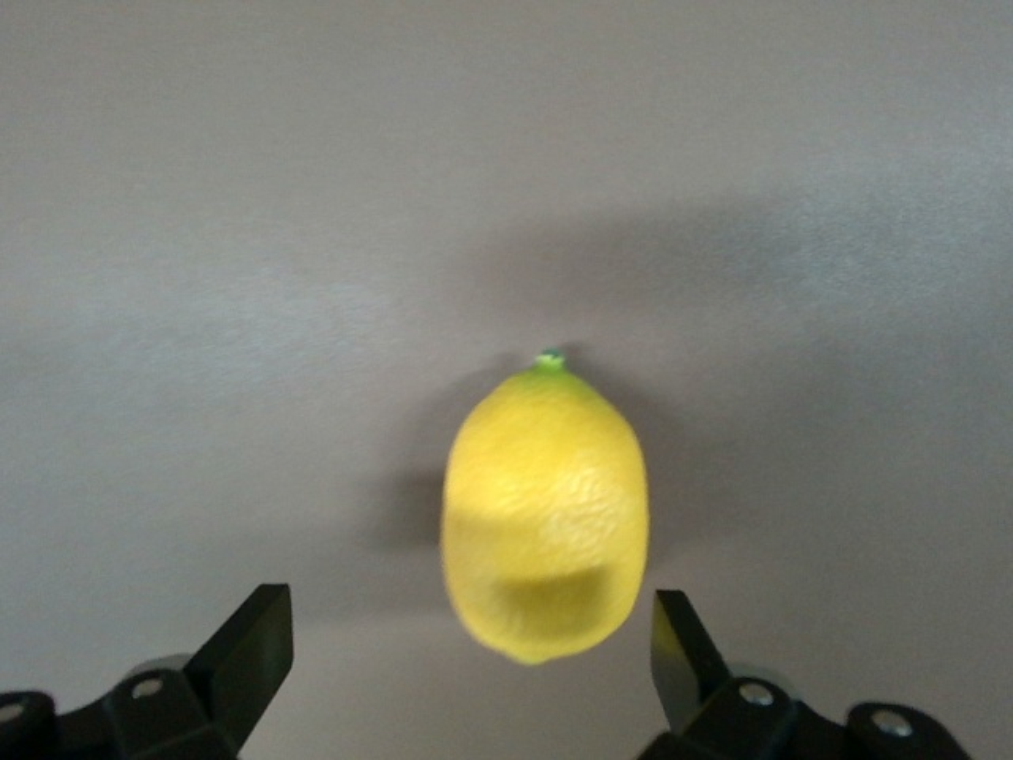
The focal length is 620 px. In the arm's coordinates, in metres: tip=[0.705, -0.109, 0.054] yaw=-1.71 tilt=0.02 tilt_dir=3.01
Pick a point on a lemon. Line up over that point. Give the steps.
Lemon: at (546, 507)
Going straight down, the gripper lands at: (475, 601)
Gap right in the image ≈ 0.021 m
Gap up in the image ≈ 0.028 m
Image right, in the arm's axes = (cos(yaw), sin(yaw)) = (cos(-1.71), sin(-1.71)) = (-0.139, -0.990)
Image up, in the arm's axes = (-sin(yaw), cos(yaw)) = (0.990, -0.139)
Move = gap right × image right + gap up × image up = 0.021 × (-0.139, -0.990) + 0.028 × (0.990, -0.139) = (0.025, -0.025) m
New position = tip + move = (0.705, -0.109) + (0.025, -0.025) = (0.730, -0.134) m
Distance to move = √(0.025² + (-0.025)²) = 0.035 m
Already lined up (within 0.02 m)? 0.035 ≥ 0.02, so no
